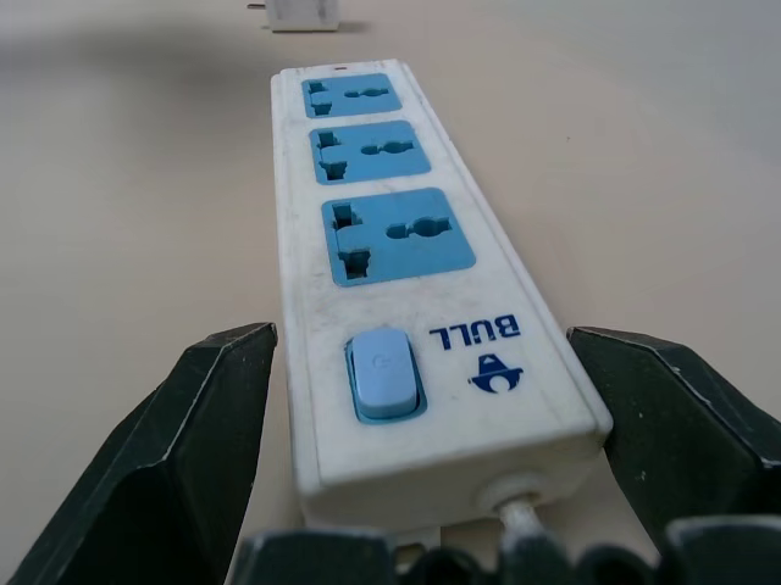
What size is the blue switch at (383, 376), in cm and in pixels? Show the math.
True size ≈ 1.7 cm
Edge pixels: (374, 329), (393, 421)
Apparent size = √((393 − 374)² + (421 − 329)²) = 94 px
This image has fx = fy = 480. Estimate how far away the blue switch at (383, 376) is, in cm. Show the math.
Distance from the camera = focal length × true size / apparent size = 480 × 1.7 / 94 = 8.7 cm
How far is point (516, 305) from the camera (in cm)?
9.6
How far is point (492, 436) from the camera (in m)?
0.077
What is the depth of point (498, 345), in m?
0.089
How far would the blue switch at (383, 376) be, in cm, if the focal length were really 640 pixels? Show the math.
Distance from the camera = focal length × true size / apparent size = 640 × 1.7 / 94 = 11.6 cm
